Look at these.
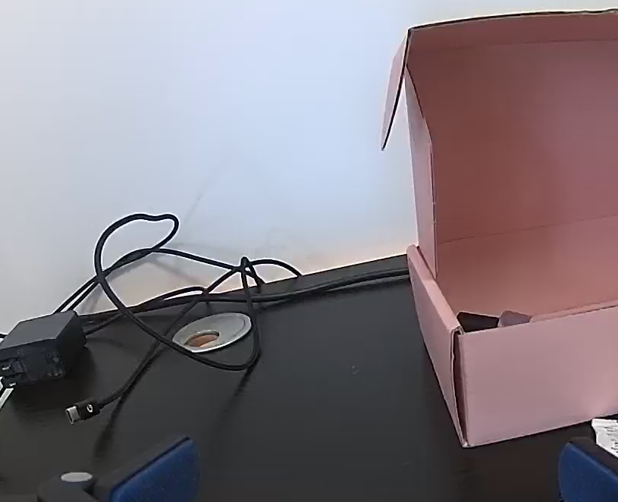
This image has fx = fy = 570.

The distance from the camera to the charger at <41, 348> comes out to 364 mm.
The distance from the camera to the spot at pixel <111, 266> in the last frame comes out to 484 mm.
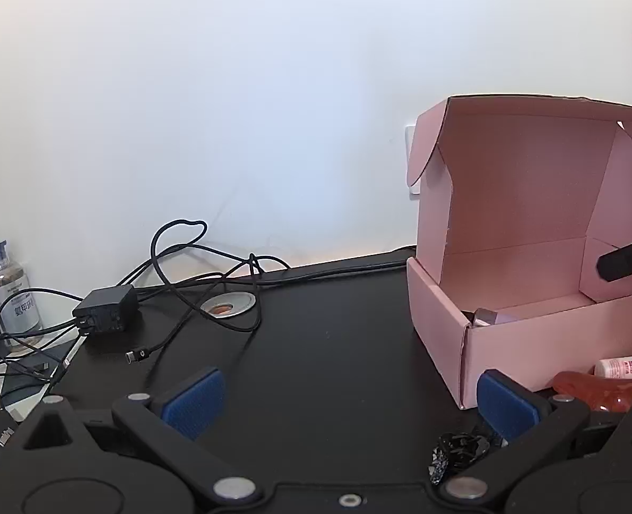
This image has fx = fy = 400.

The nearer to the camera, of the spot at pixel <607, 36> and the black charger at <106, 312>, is the black charger at <106, 312>.
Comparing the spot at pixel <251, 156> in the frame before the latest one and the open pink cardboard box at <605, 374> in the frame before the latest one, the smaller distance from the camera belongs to the open pink cardboard box at <605, 374> in the frame before the latest one.
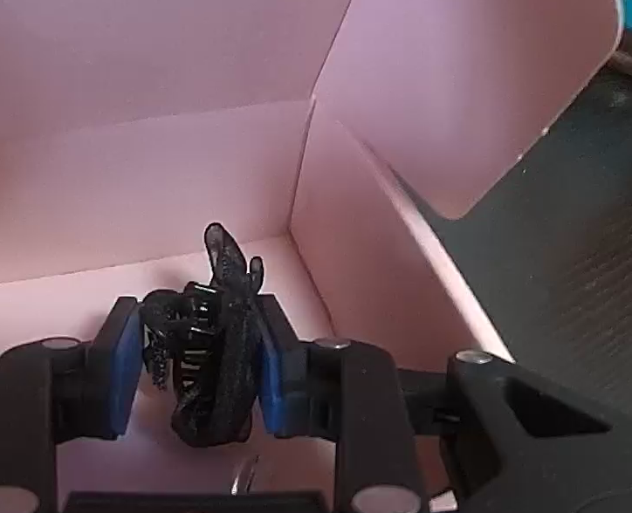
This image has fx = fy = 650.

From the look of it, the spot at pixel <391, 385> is 95 mm from the camera.
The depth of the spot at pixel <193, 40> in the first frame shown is 448 mm.
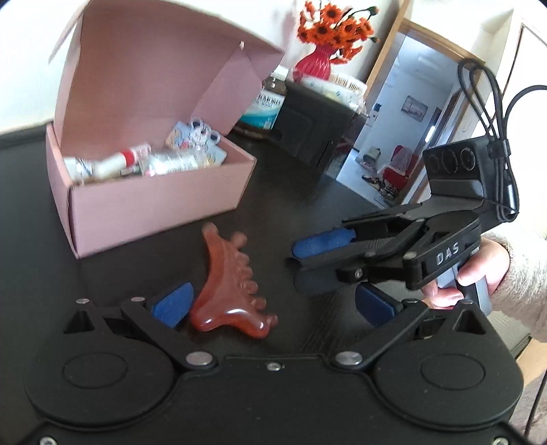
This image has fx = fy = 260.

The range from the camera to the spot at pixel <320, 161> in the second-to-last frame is 187 mm.
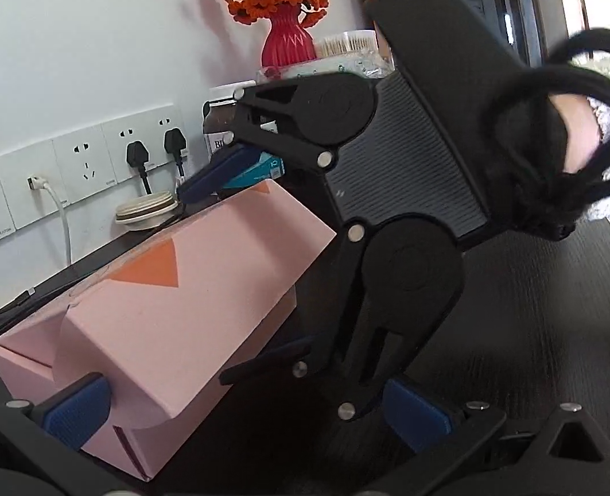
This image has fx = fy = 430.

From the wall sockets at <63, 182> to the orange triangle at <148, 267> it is 395 mm.
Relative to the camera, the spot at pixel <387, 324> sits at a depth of 162 mm.
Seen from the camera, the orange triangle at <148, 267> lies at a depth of 164 mm.
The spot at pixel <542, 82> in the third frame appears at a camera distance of 114 mm.
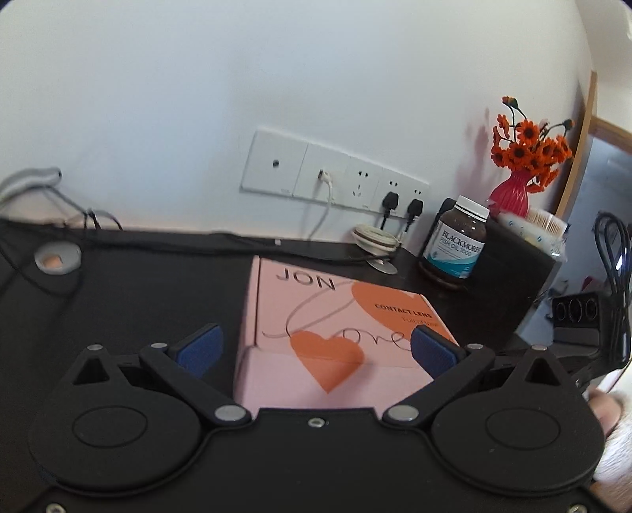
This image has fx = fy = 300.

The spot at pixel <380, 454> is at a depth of 48 mm.
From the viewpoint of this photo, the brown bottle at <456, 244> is 476 mm away.
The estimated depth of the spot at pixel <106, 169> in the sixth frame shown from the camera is 296 mm.
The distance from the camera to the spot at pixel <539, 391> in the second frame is 202 mm.
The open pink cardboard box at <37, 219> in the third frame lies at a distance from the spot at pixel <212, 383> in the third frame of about 71 mm.
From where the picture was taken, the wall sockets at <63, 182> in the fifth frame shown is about 468 mm away.
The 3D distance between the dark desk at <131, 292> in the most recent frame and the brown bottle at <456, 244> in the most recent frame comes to 486 mm.
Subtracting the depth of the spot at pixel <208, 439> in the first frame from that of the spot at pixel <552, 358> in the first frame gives -64 mm.
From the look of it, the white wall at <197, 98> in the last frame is 320 mm from the camera.
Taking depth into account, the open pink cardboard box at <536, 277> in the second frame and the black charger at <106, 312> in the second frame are 403 mm apart.
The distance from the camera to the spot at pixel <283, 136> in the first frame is 473 mm.
